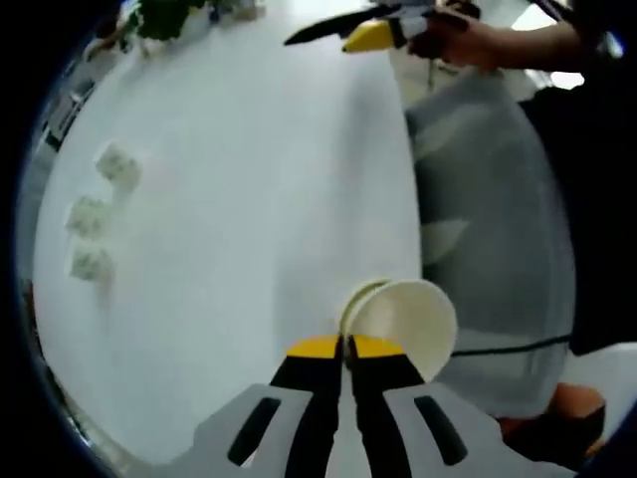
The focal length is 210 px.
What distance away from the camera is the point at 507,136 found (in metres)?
0.185

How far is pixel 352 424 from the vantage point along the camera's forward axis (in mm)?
186

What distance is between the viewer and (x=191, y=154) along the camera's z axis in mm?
212

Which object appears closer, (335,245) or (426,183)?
(335,245)

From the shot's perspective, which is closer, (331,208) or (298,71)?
(331,208)

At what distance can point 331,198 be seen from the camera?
23.3 cm

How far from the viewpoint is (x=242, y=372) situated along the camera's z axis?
179 mm

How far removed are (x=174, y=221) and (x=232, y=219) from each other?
0.081 metres

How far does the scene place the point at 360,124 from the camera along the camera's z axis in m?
0.262

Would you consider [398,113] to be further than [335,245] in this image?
Yes

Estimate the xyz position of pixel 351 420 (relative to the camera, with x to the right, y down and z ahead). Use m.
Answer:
(0.014, 0.209, 0.188)

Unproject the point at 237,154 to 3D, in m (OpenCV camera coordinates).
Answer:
(-0.127, -0.111, 0.223)

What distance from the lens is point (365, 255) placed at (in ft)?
0.748

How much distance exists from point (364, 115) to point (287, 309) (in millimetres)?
278

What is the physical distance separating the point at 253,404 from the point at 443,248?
0.284 m

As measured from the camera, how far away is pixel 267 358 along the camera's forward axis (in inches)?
7.41

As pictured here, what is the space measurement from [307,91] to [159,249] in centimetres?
30.2

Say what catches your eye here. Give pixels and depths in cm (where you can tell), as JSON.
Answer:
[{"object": "grey chair", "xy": [489, 200], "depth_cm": 22.2}, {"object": "plant", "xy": [163, 15]}, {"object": "white paper cup", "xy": [402, 317]}, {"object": "white table", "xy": [248, 180], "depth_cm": 22.0}]
